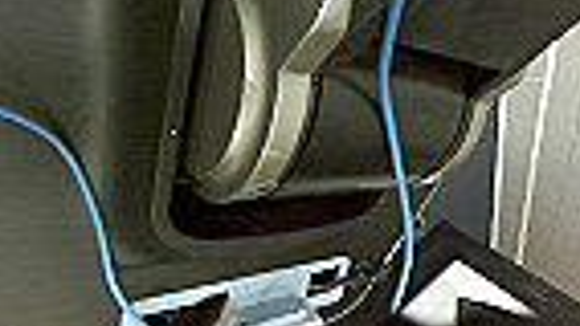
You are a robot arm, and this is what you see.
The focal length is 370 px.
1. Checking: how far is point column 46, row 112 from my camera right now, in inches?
The depth is 7.1 inches.
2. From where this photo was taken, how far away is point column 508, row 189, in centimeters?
About 136.2 centimeters from the camera.
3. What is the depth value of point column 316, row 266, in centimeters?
34.7 centimeters, roughly.
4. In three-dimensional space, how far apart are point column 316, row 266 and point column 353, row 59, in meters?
Approximately 0.233 meters.
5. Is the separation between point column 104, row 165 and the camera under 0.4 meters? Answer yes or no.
yes
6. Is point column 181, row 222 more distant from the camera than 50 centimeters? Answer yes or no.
no
